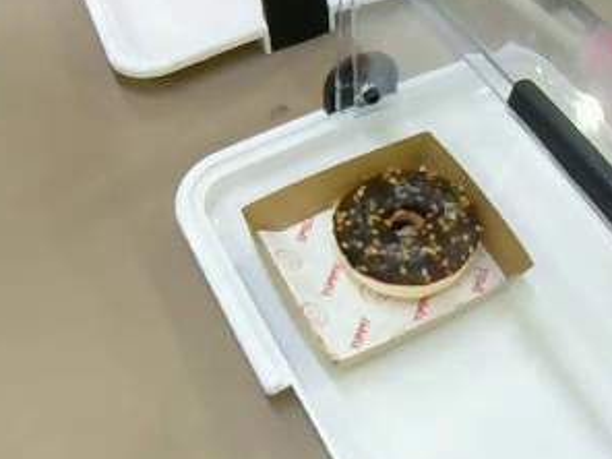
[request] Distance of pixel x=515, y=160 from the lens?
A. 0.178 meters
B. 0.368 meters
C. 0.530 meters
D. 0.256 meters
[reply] C
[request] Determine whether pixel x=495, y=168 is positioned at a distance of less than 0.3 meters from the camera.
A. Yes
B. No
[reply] B
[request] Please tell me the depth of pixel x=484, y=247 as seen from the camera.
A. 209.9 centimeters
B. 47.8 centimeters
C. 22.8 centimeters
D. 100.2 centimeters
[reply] B
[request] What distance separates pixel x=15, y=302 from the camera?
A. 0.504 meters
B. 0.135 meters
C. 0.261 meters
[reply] A
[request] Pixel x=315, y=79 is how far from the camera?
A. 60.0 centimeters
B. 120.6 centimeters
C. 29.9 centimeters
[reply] A
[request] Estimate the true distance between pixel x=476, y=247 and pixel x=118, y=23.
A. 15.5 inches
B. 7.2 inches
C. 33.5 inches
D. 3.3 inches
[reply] A
